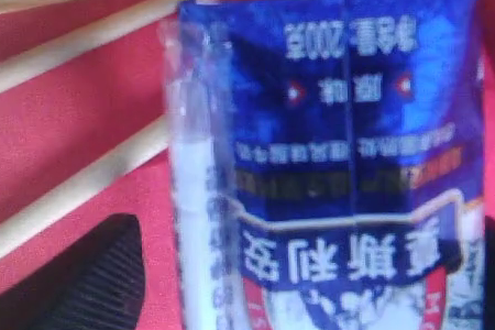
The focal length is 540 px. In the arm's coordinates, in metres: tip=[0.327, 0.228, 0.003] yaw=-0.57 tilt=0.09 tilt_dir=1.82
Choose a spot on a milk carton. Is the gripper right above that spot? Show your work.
Milk carton: pixel (334, 191)
Spot straight below the gripper: (305, 254)
Offset right in the image ~ 0.004 m
Offset up in the image ~ 0.031 m
Image right, in the arm's axes = (cos(yaw), sin(yaw)) = (cos(-0.57), sin(-0.57)) = (0.842, -0.540)
Image up, in the arm's axes = (-sin(yaw), cos(yaw)) = (0.540, 0.842)
Move = offset right * image right + offset up * image up = 0.004 * (0.842, -0.540) + 0.031 * (0.540, 0.842) = (0.020, 0.024) m
Goal = tip + move = (0.327, 0.228) + (0.020, 0.024) = (0.347, 0.252) m
Distance to move = sqrt(0.020**2 + 0.024**2) = 0.031 m
Lined up (within 0.02 m)? 0.031 >= 0.02, so no
